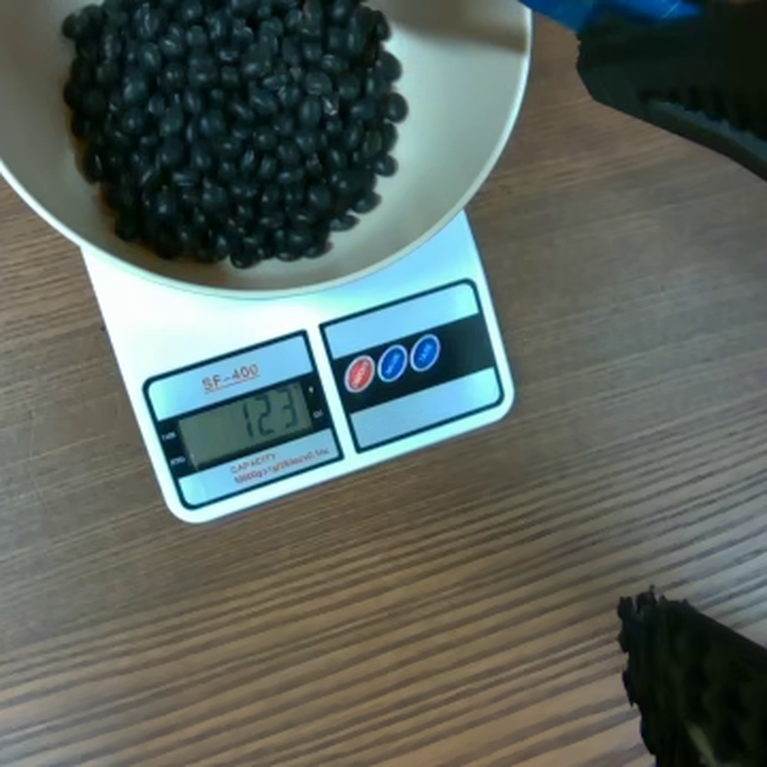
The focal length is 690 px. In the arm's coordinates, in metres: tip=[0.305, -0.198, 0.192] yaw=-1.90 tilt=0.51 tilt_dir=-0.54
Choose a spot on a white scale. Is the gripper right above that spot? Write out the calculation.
White scale: pixel (303, 386)
Where the gripper would land: (266, 485)
Gap right in the picture ≈ 0.015 m
Gap up in the picture ≈ 0.041 m
Picture right, in the arm's axes = (cos(yaw), sin(yaw)) = (cos(-1.90), sin(-1.90)) = (-0.323, -0.946)
Picture up, in the arm's axes = (-sin(yaw), cos(yaw)) = (0.946, -0.323)
Move = gap right × picture right + gap up × picture up = 0.015 × (-0.323, -0.946) + 0.041 × (0.946, -0.323) = (0.034, -0.027) m
New position = tip + move = (0.305, -0.198) + (0.034, -0.027) = (0.339, -0.225) m
Length of the move = √(0.034² + (-0.027)²) = 0.043 m
Lined up (within 0.02 m)? 0.043 ≥ 0.02, so no
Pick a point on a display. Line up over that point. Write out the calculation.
Display: pixel (246, 425)
Where the gripper would land: (266, 485)
Gap right in the picture ≈ -0.008 m
Gap up in the picture ≈ 0.025 m
Picture right, in the arm's axes = (cos(yaw), sin(yaw)) = (cos(-1.90), sin(-1.90)) = (-0.323, -0.946)
Picture up, in the arm's axes = (-sin(yaw), cos(yaw)) = (0.946, -0.323)
Move = gap right × picture right + gap up × picture up = -0.008 × (-0.323, -0.946) + 0.025 × (0.946, -0.323) = (0.026, -0.001) m
New position = tip + move = (0.305, -0.198) + (0.026, -0.001) = (0.331, -0.199) m
Length of the move = √(0.026² + (-0.001)²) = 0.026 m
Already lined up (within 0.02 m)? 0.026 ≥ 0.02, so no
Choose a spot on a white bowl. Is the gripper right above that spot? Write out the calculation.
White bowl: pixel (459, 43)
Where the gripper would land: (266, 485)
Gap right in the picture ≈ 0.063 m
Gap up in the picture ≈ 0.157 m
Picture right, in the arm's axes = (cos(yaw), sin(yaw)) = (cos(-1.90), sin(-1.90)) = (-0.323, -0.946)
Picture up, in the arm's axes = (-sin(yaw), cos(yaw)) = (0.946, -0.323)
Move = gap right × picture right + gap up × picture up = 0.063 × (-0.323, -0.946) + 0.157 × (0.946, -0.323) = (0.128, -0.110) m
New position = tip + move = (0.305, -0.198) + (0.128, -0.110) = (0.433, -0.308) m
Length of the move = √(0.128² + (-0.110)²) = 0.169 m
Lined up (within 0.02 m)? 0.169 ≥ 0.02, so no
